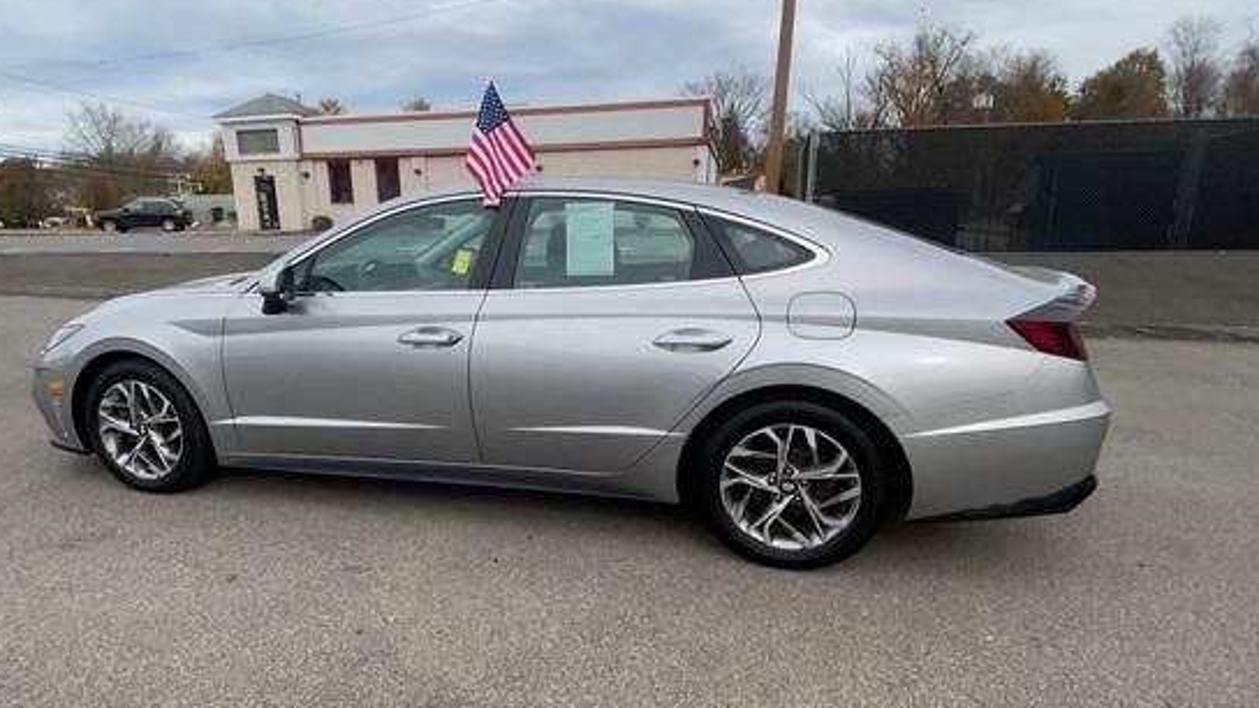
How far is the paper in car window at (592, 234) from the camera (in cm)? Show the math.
Edges: (589, 202), (589, 277)
Actual size: about 32.4 cm
Size in the image = 277 - 202 = 75 px
Focal length: about 740 px
Distance = focal length * actual size / size in the image = 740 * 32.4 / 75 = 319.7 cm
